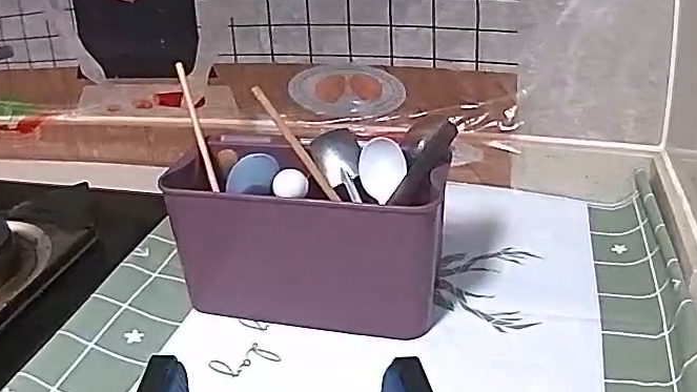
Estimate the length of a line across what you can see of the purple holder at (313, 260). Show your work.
True span ≈ 18.1 cm
Edge pixels: (175, 238), (440, 251)
Apparent span = sqrt((440 - 175)^2 + (251 - 238)^2) = 265 px
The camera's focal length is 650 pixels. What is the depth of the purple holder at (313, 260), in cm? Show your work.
Distance = focal length * true span / apparent span = 650 * 18.1 / 265 = 44.4 cm
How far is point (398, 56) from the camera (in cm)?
59.5
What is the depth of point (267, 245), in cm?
42.7
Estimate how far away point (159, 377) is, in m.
0.113
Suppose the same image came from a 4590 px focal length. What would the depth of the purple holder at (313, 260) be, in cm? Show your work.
Distance = focal length * true span / apparent span = 4590 * 18.1 / 265 = 313.5 cm
